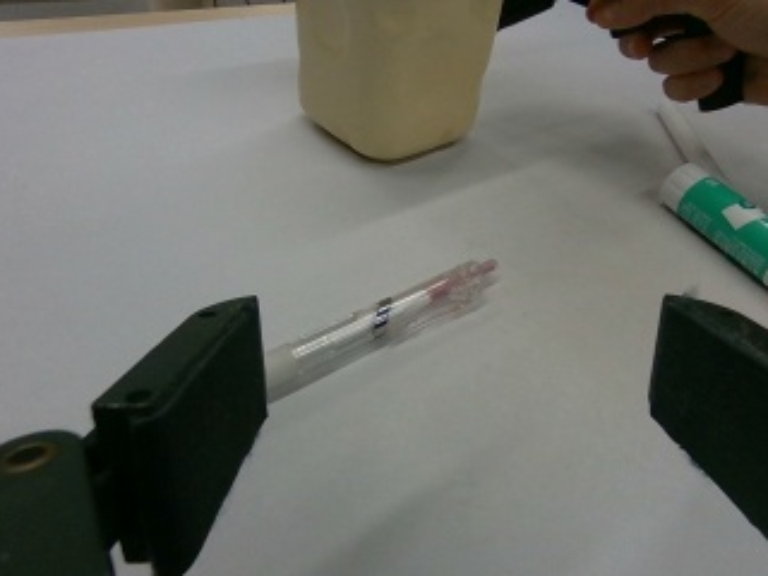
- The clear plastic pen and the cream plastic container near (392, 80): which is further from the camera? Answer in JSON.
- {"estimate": "cream plastic container"}
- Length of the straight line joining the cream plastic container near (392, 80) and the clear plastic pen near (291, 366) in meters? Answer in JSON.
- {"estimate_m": 0.146}
